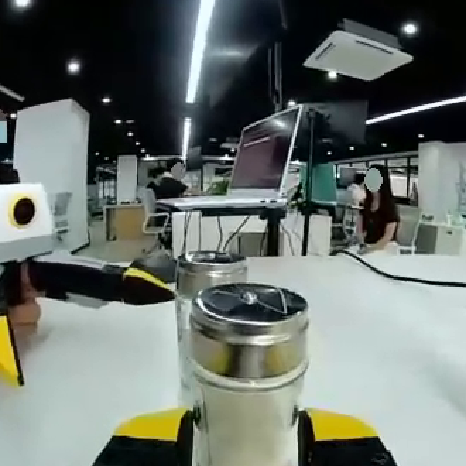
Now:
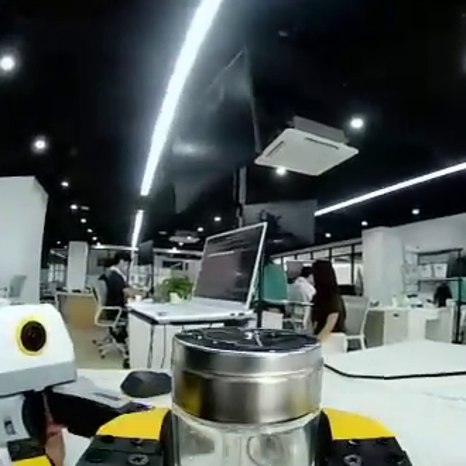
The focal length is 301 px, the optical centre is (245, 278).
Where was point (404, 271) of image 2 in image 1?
[460, 190]
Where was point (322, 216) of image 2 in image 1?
[376, 124]
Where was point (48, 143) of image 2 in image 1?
[82, 65]
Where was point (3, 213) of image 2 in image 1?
[42, 137]
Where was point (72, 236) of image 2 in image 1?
[120, 151]
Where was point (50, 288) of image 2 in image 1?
[100, 204]
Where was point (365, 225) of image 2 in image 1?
[421, 137]
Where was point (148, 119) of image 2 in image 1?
[186, 28]
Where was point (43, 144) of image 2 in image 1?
[76, 67]
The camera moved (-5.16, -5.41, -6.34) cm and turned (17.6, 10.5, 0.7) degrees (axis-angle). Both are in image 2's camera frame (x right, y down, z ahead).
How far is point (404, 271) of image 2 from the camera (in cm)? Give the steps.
Match in image 1: (460, 190)
Lens distortion: too large to triangulate
Depth ≈ 517.9 cm
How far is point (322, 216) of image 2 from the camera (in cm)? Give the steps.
Match in image 1: (376, 124)
Lens distortion: too large to triangulate
Depth ≈ 558.4 cm
